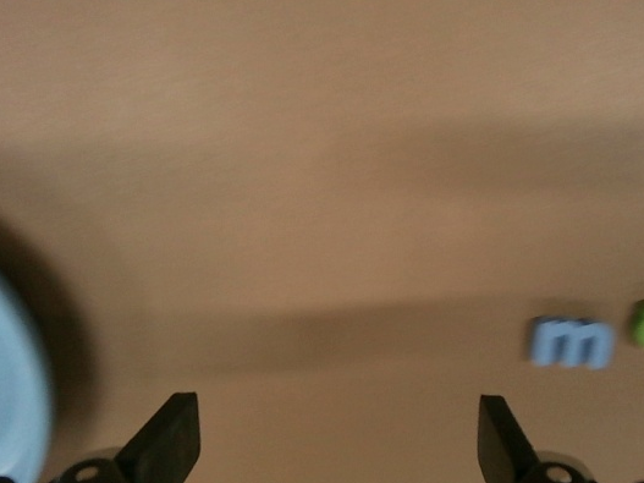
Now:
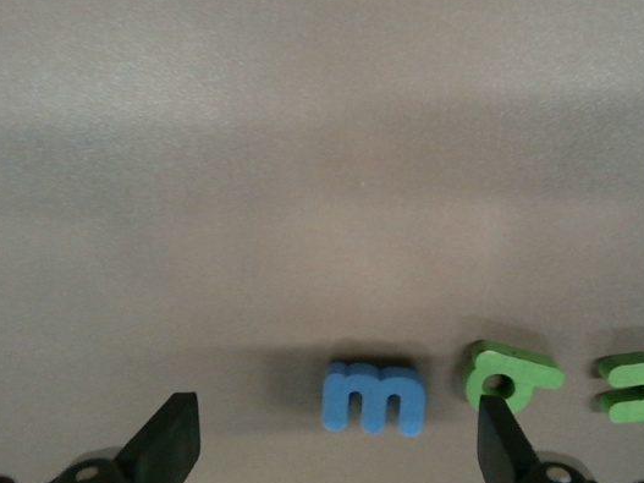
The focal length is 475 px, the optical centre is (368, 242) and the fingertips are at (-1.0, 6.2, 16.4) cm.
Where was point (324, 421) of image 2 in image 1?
[535, 357]
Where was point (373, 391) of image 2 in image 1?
[573, 335]
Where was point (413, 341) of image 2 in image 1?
[600, 299]
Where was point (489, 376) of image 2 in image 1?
out of view
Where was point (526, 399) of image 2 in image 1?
out of view
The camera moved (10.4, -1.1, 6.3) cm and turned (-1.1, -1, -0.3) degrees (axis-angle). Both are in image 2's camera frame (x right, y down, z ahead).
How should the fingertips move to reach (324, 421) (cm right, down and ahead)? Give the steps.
Match in image 1: (535, 357)
Lens distortion: small
Without the rotation = (535, 357) rotated by (1.1, 1, 0.3) degrees = (543, 349)
Disparity in x = 543 - 324 = 219 px
Pixels from centre = 543 - 368 = 175 px
Depth = (focal length · move right - pixels from centre · move ahead) / disparity = (475 · 10.4 - 175 · 6.3) / 219 = (4940 - 1102.5) / 219 = 3837.5 / 219 = 17.5 cm
Right of the camera = (x - centre x) · depth / focal length = (324 - 368) · 17.5 / 475 = -1.6 cm
Down from the camera = (y - centre y) · depth / focal length = (421 - 242) · 17.5 / 475 = 6.6 cm
From the fingertips = (right, down, depth) - fingertips = (-1.6, 6.6, 17.5) - (-1.0, 6.2, 16.4) = (-0.6, 0.4, 1.1) cm
Is that point where the fingertips would close? maybe
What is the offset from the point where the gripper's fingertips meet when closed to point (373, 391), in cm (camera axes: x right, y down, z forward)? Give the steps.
Match in image 1: (573, 335)
Lens distortion: small
Without the rotation = (573, 335) rotated by (1.1, 1, 0.3) degrees = (582, 327)
Disparity in x = 582 - 373 = 209 px
Pixels from centre = 582 - 368 = 214 px
Depth = (focal length · move right - pixels from centre · move ahead) / disparity = (475 · 10.4 - 214 · 6.3) / 209 = (4940 - 1348.2) / 209 = 3591.8 / 209 = 17.2 cm
Right of the camera = (x - centre x) · depth / focal length = (373 - 368) · 17.2 / 475 = 0.2 cm
Down from the camera = (y - centre y) · depth / focal length = (391 - 242) · 17.2 / 475 = 5.4 cm
From the fingertips = (right, down, depth) - fingertips = (0.2, 5.4, 17.2) - (-1.0, 6.2, 16.4) = (1.2, -0.8, 0.8) cm
Is that point where the fingertips would close? maybe
